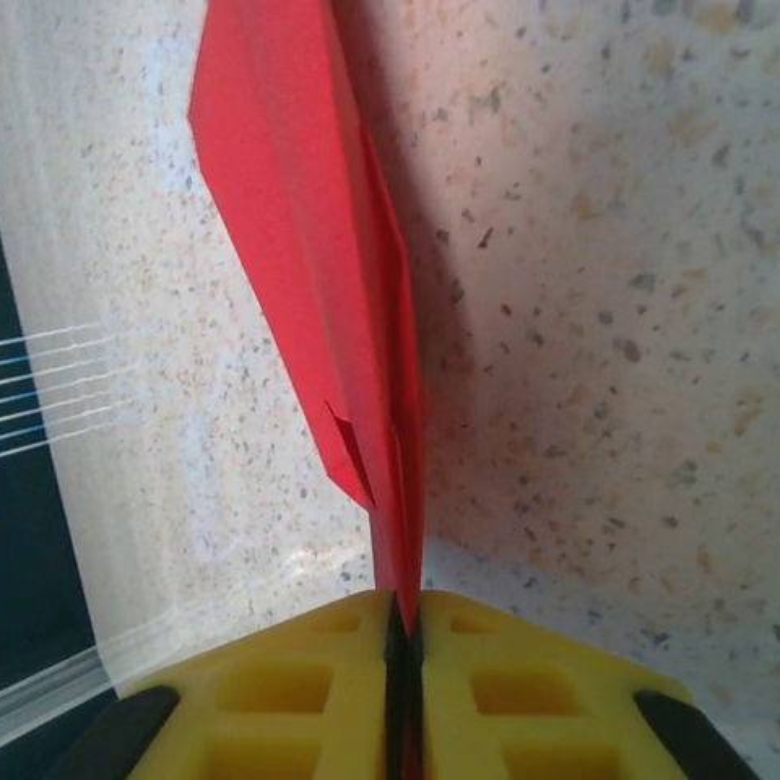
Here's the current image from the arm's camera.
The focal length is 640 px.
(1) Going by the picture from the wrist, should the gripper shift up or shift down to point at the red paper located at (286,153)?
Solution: Up in the wrist-cam view.
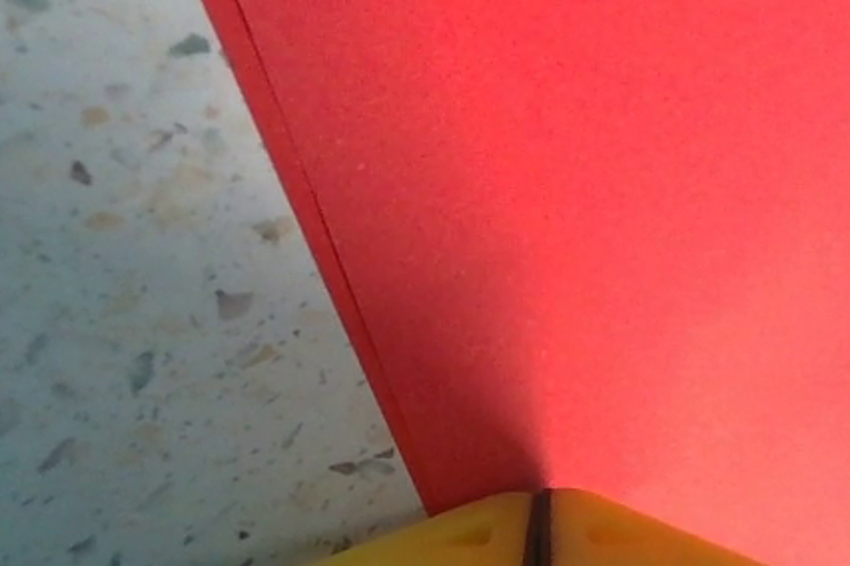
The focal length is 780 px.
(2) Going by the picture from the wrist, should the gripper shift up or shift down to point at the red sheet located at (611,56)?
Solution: Up in the wrist-cam view.
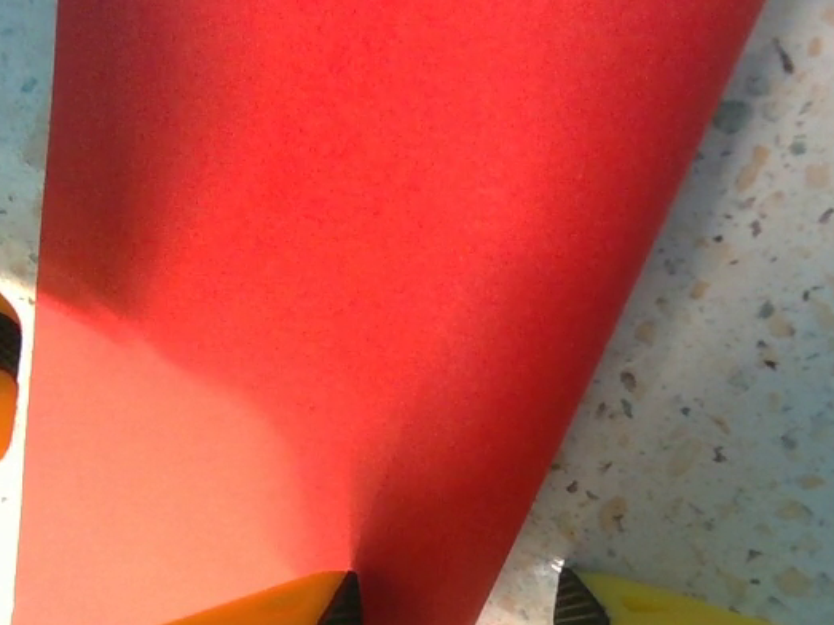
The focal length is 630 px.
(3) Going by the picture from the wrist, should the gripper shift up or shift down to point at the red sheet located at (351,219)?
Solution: Up in the wrist-cam view.
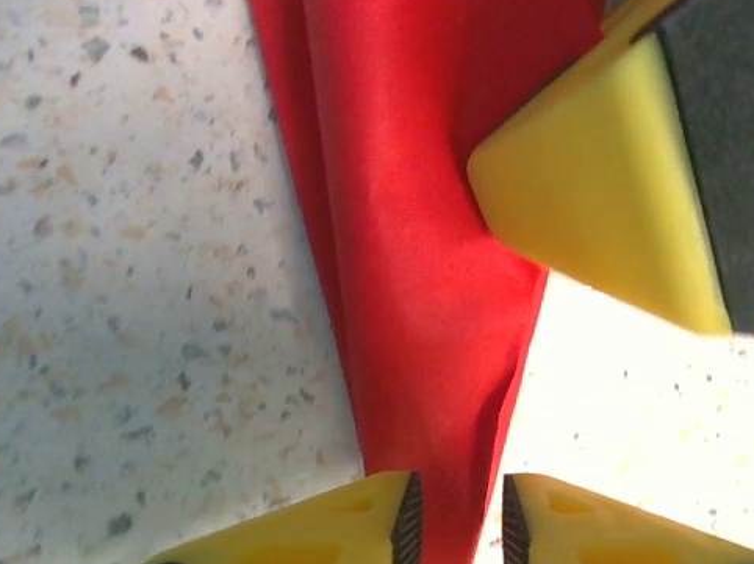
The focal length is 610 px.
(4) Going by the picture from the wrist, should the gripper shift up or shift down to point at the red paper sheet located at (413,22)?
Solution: Up in the wrist-cam view.
